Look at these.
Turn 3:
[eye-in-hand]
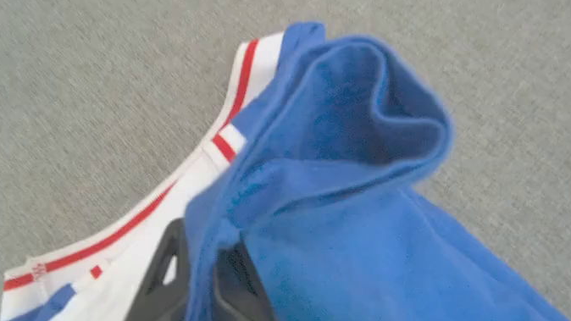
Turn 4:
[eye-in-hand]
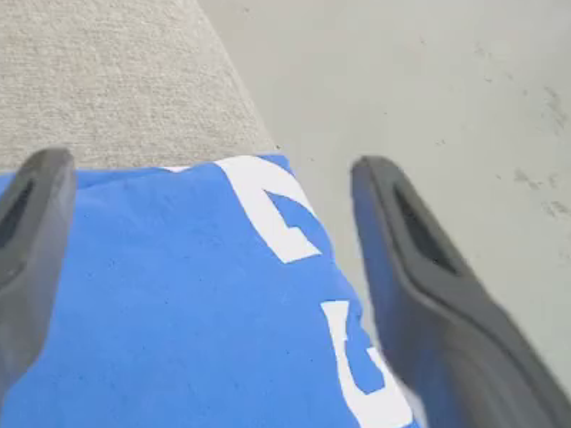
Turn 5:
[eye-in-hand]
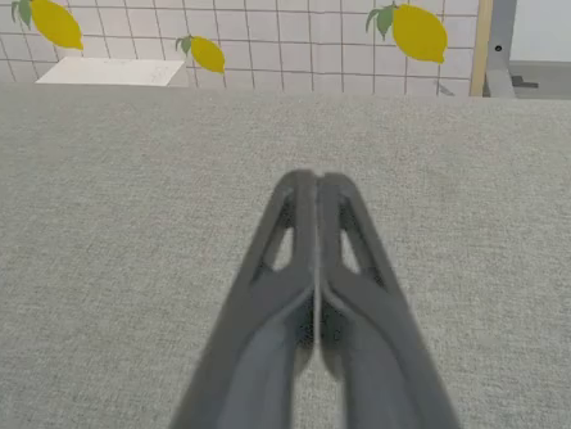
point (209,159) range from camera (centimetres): 39
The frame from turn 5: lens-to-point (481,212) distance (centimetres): 33
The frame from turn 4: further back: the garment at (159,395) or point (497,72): point (497,72)
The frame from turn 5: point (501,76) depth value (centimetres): 104
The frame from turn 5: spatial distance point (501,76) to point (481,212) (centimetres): 79
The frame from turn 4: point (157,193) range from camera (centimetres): 26
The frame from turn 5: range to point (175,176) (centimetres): 38
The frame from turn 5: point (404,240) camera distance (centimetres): 32
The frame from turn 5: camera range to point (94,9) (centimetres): 100
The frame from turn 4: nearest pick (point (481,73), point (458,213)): point (458,213)
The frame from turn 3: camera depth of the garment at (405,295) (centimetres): 16
